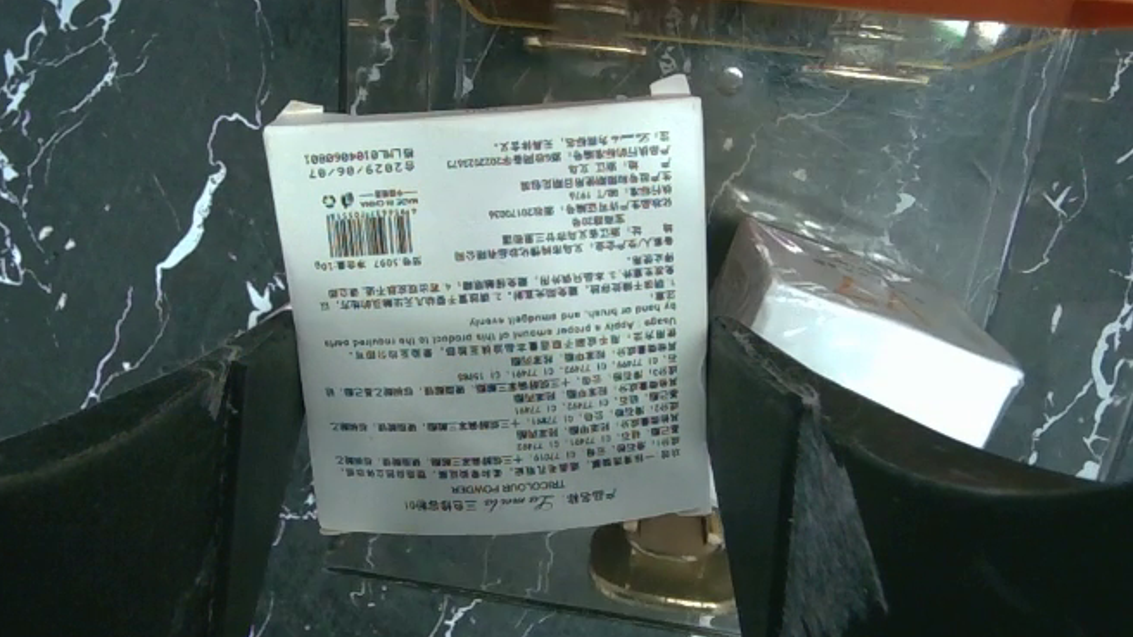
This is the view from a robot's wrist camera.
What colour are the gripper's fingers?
The gripper's fingers are black.
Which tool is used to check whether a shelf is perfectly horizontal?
A spirit level
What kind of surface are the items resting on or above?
The surface is dark with white, marble-like veins.
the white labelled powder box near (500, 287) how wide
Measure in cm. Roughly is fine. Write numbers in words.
Seven centimetres
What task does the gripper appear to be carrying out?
The gripper appears to be picking up or placing a small printed box, possibly to pack it into a clear container.
